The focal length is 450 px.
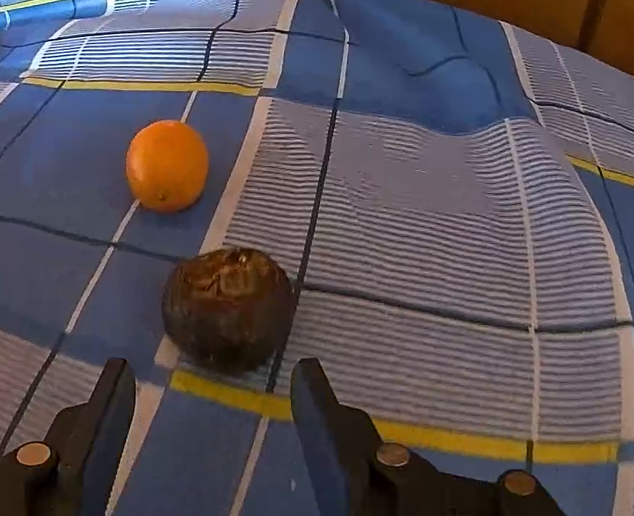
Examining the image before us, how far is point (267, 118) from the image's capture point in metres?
0.218

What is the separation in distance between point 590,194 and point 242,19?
23.4 cm

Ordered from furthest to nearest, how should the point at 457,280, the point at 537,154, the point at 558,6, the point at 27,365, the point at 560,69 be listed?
the point at 558,6, the point at 560,69, the point at 537,154, the point at 457,280, the point at 27,365

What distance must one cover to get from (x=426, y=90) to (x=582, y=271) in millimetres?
132

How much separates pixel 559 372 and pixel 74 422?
16.0cm

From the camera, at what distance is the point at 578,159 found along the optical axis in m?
0.223

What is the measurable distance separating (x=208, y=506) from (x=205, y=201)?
0.123 meters

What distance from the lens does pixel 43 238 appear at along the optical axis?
167mm

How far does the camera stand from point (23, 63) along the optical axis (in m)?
0.249

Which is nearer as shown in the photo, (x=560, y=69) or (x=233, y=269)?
(x=233, y=269)

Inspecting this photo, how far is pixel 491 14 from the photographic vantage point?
12.38 inches

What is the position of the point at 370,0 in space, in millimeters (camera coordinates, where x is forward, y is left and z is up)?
(287, -49, 185)

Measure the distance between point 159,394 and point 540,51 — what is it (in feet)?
1.047

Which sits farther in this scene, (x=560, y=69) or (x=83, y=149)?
(x=560, y=69)

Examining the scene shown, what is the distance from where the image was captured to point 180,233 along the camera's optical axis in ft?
0.577

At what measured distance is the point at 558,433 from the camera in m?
0.136

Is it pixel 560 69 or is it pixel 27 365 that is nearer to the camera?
pixel 27 365

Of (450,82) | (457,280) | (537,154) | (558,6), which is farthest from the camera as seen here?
(558,6)

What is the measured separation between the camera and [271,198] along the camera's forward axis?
0.190m

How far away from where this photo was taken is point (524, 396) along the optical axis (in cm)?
14.5

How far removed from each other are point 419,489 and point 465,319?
99mm

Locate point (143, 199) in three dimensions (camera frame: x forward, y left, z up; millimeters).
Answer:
(173, 71, 24)

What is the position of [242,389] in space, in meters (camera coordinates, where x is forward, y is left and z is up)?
(0.141, 0.023, -0.043)
